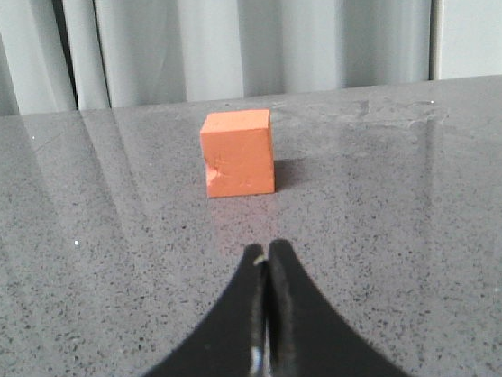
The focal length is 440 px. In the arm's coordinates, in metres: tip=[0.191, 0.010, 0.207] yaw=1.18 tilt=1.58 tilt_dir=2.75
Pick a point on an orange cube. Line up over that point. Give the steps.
Orange cube: at (235, 137)
Going straight down, the gripper lands: below the picture
Error right in the picture ~ -0.037 m
Error up in the picture ~ 0.260 m
Picture right, in the arm's axes = (cos(yaw), sin(yaw)) = (cos(1.18), sin(1.18)) = (0.381, 0.925)
Picture up, in the arm's axes = (-sin(yaw), cos(yaw)) = (-0.925, 0.381)
Move = error right * picture right + error up * picture up = -0.037 * (0.381, 0.925) + 0.260 * (-0.925, 0.381) = (-0.255, 0.065) m
Target = tip + move = (0.191, 0.010) + (-0.255, 0.065) = (-0.064, 0.075) m
Distance to move = sqrt((-0.255)**2 + 0.065**2) = 0.263 m
Already lined up (within 0.02 m)? 0.263 >= 0.02, so no
